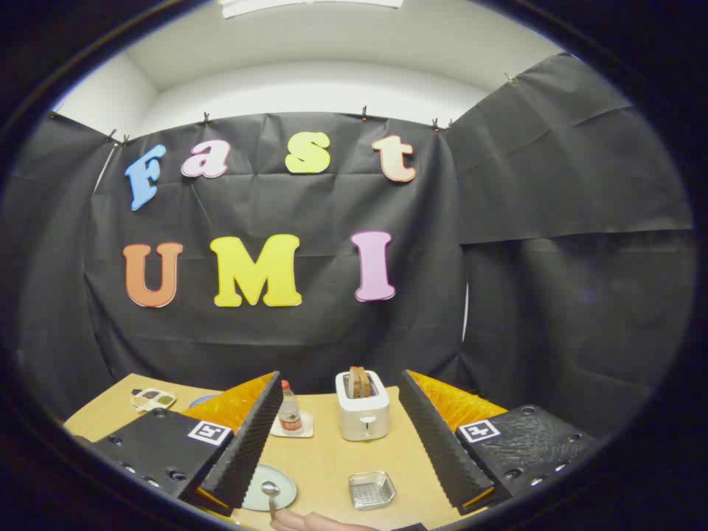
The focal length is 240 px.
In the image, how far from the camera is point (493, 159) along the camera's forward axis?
27.47 inches

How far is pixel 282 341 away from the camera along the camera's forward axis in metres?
0.837

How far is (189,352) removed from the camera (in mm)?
744

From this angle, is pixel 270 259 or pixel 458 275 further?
pixel 458 275

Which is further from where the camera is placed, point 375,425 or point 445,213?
point 445,213

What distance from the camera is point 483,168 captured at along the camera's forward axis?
76.8 cm

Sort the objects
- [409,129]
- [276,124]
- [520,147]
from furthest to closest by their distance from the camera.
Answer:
[409,129] > [276,124] > [520,147]

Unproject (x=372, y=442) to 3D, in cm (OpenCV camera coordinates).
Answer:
(5.7, 52.5, 44.3)

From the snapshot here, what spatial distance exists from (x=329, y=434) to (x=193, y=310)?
717 mm

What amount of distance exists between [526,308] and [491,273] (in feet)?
0.745

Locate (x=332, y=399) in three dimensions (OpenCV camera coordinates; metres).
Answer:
(-0.065, 0.514, 0.675)

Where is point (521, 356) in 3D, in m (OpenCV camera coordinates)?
(0.600, 0.360, 0.619)

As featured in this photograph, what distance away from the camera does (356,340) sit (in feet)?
2.944

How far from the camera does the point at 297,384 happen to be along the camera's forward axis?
0.833m

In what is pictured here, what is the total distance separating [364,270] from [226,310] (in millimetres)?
567

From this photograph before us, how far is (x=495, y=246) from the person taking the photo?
0.791 metres

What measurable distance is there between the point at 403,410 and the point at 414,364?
0.353m

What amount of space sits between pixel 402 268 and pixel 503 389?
72.0 centimetres

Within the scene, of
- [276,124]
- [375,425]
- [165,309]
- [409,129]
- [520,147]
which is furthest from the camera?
[409,129]

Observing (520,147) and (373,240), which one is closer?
(520,147)

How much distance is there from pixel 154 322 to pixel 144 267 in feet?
0.918

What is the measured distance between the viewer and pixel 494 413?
75 mm

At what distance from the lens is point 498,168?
0.684 metres
